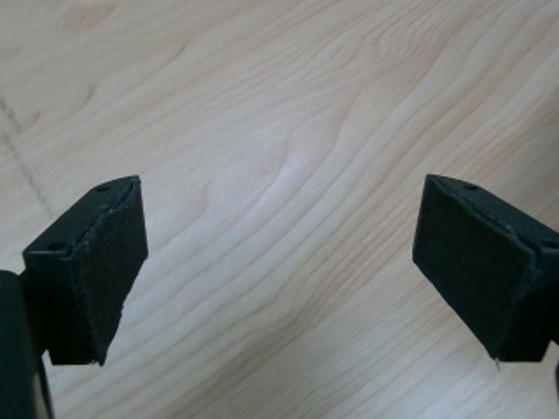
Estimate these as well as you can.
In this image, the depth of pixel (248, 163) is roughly 19.8 cm.
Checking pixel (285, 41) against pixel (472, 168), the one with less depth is pixel (472, 168).
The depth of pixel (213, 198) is 18.6 cm.
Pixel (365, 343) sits 16.1 cm from the camera.
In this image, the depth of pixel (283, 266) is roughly 17.3 cm.
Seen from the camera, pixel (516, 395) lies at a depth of 15.6 cm.
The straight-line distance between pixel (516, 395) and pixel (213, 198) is 15.3 cm.
